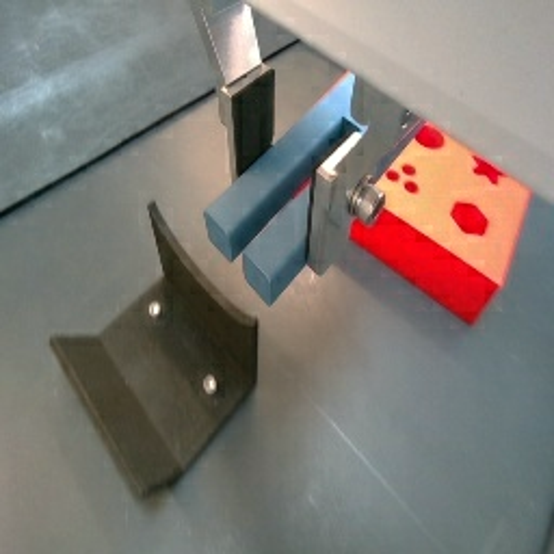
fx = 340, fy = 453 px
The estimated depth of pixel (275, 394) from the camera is 28.0 cm.
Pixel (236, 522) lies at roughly 23.5 cm from the camera.
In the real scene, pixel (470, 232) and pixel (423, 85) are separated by 31.8 cm, point to point.
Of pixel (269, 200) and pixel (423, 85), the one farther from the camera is pixel (269, 200).
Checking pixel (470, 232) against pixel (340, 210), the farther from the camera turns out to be pixel (470, 232).
